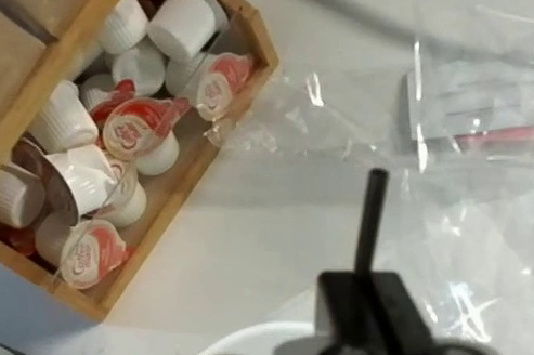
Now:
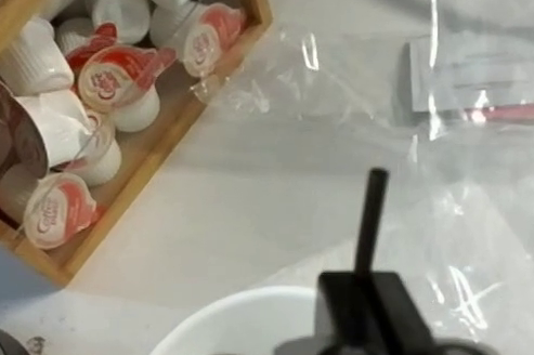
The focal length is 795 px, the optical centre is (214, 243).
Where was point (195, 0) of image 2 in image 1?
[205, 51]
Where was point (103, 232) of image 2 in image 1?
[134, 269]
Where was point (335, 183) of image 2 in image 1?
[343, 211]
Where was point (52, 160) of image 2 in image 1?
[82, 209]
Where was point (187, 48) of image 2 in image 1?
[200, 95]
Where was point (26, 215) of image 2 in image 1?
[62, 260]
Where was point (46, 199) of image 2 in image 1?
[79, 244]
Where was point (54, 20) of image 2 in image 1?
[78, 79]
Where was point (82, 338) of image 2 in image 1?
out of view
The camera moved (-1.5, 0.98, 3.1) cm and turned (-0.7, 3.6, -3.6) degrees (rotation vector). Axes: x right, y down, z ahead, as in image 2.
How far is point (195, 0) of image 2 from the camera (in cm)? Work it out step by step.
In image 1: (205, 51)
Lens distortion: small
Corrected for the turn = (205, 51) rotated by (0.7, -3.6, 3.6) degrees = (167, 38)
Disparity in y = 38 - 0 = 38 px
Pixels from centre = 38 - 243 = -205 px
Depth = (focal length × move down - pixels from centre × move ahead) / disparity = (795 × 0.98 - (-205) × 3.1) / 38 = (779.1 - (-635.5)) / 38 = 1414.6 / 38 = 37.2 cm
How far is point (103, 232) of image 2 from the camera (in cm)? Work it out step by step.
In image 1: (134, 269)
Lens distortion: small
Corrected for the turn = (134, 269) rotated by (0.7, -3.6, 3.6) degrees = (82, 253)
Disparity in x = 82 - 103 = -21 px
Pixels from centre = 82 - 214 = -132 px
Depth = (focal length × move right - pixels from centre × move ahead) / disparity = (795 × (-1.5) - (-132) × 3.1) / (-21) = (-1192.5 - (-409.2)) / (-21) = -783.3 / (-21) = 37.3 cm
